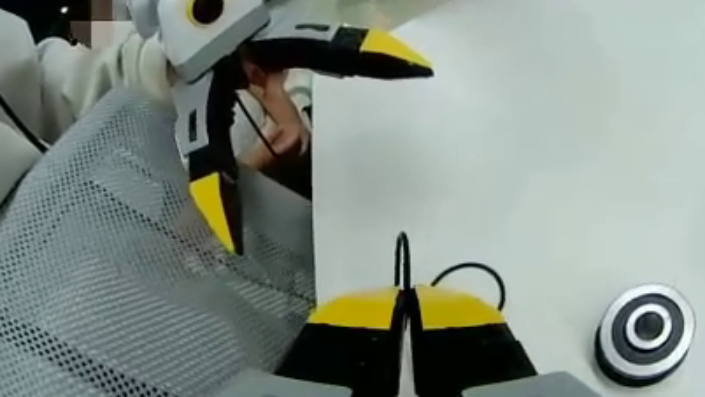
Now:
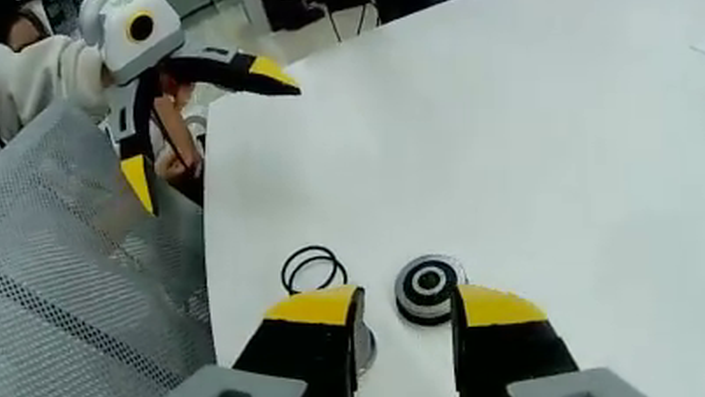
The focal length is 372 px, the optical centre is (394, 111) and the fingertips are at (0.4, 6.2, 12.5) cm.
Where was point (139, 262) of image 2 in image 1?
[212, 291]
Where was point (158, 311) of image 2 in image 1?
[237, 351]
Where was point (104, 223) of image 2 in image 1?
[170, 243]
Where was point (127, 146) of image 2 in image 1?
[197, 161]
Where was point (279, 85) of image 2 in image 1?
[404, 65]
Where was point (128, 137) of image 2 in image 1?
[200, 150]
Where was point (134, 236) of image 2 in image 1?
[207, 260]
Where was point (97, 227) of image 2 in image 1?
[158, 248]
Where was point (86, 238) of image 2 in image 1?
[143, 265]
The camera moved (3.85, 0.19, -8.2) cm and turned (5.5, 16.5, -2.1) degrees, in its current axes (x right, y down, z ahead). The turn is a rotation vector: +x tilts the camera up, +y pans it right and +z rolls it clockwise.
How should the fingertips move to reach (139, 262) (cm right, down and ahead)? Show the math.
Match in image 1: (212, 291)
Lens distortion: too large to triangulate
Depth by eye ≈ 22.6 cm
Right of the camera ≈ -20.2 cm
Down from the camera ≈ 12.0 cm
Offset = (right, down, depth) - fingertips = (-20.2, 12.0, 22.6) - (0.4, 6.2, 12.5) = (-20.6, 5.8, 10.1) cm
Between the fingers? no
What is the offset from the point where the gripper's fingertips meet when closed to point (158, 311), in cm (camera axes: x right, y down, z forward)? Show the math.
Match in image 1: (237, 351)
Lens distortion: large, but it mostly cancels out here
Without the rotation = (237, 351) rotated by (-5.5, -16.5, 2.1) degrees = (54, 454)
Disparity in y = 454 - 311 = 143 px
Pixels from centre = 454 - 111 = 343 px
Depth = (focal length × move down - pixels from centre × move ahead) / disparity = (372 × 0.19 - 343 × (-8.2)) / 143 = (70.68 - (-2812.6)) / 143 = 2883.28 / 143 = 20.2 cm
Right of the camera ≈ -17.2 cm
Down from the camera ≈ 14.6 cm
Offset = (right, down, depth) - fingertips = (-17.2, 14.6, 20.2) - (0.4, 6.2, 12.5) = (-17.6, 8.4, 7.7) cm
Between the fingers? no
